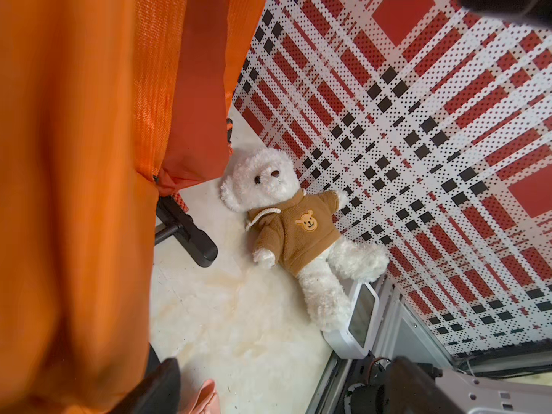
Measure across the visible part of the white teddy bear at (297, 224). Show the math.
Real span ~ 27.1 cm
Edge pixels: (238, 163), (349, 278)
Span in the image = sqrt((349 - 238)**2 + (278 - 163)**2) = 160 px
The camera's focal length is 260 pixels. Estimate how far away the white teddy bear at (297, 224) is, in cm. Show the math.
Depth = focal length * real span / span in the image = 260 * 27.1 / 160 = 44.0 cm
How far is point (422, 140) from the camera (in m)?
0.476
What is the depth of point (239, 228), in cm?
44.5
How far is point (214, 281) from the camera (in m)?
0.375
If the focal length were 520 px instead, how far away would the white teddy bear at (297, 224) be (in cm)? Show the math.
Depth = focal length * real span / span in the image = 520 * 27.1 / 160 = 88.1 cm
